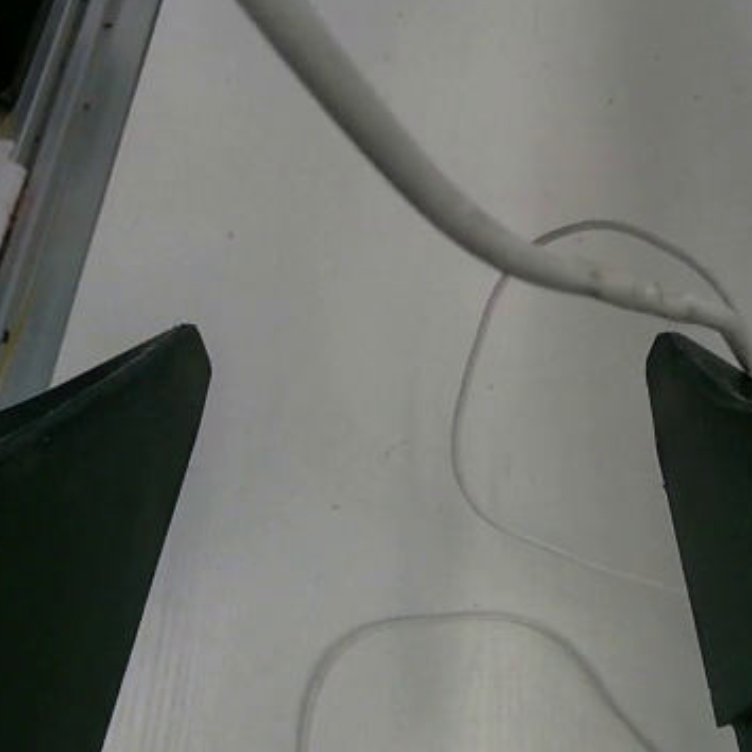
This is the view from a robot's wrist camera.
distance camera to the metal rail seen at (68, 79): 46 centimeters
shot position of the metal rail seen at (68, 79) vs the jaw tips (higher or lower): Higher
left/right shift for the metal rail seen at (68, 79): Left: 21 centimeters
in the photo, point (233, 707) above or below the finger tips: Below
